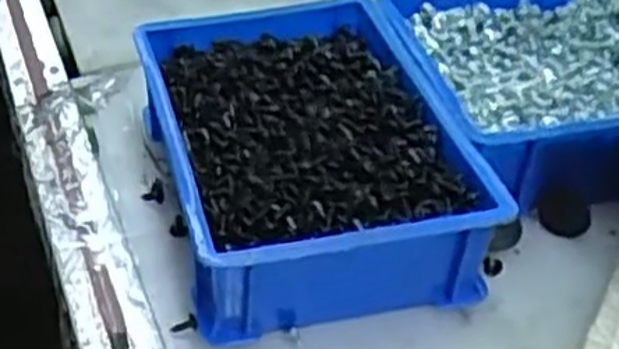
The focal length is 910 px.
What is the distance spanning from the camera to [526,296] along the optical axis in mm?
479

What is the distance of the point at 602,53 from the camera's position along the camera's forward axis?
563 mm

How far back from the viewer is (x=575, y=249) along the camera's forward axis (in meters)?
0.505

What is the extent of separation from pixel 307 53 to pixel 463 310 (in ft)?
0.535

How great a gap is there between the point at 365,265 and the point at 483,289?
7.5cm

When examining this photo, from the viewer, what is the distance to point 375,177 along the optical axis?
45.3 centimetres

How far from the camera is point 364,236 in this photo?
0.413 meters

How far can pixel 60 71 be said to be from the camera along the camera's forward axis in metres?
0.589

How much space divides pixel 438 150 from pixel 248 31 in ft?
0.453

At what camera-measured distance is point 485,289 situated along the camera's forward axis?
471 mm

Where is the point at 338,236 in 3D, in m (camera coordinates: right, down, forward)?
(0.011, 0.027, 0.411)

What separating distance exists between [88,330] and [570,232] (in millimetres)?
254

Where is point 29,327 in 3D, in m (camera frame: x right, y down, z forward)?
(-0.368, 0.204, 1.178)

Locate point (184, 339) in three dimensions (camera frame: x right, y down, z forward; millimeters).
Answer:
(-60, 79, 441)

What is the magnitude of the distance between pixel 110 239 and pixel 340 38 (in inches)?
7.24

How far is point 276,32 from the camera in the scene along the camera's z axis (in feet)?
1.792

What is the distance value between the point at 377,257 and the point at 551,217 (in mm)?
136

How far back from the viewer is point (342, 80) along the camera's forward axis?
1.667 feet
